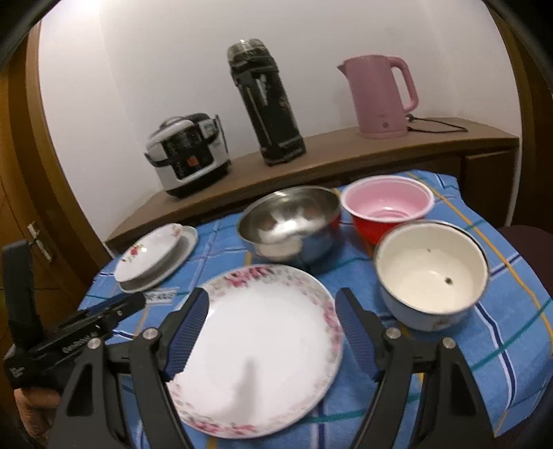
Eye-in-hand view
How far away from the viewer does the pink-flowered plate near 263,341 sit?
17.6 centimetres.

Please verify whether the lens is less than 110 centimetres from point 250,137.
Yes.

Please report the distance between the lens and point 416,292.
15.9 centimetres.

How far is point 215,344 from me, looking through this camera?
18.5 centimetres.

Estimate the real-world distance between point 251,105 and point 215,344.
44.2 centimetres.

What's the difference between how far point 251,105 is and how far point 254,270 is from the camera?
16.6 centimetres.

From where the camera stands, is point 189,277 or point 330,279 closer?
Point 330,279.

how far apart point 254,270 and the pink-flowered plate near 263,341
7.9 centimetres.

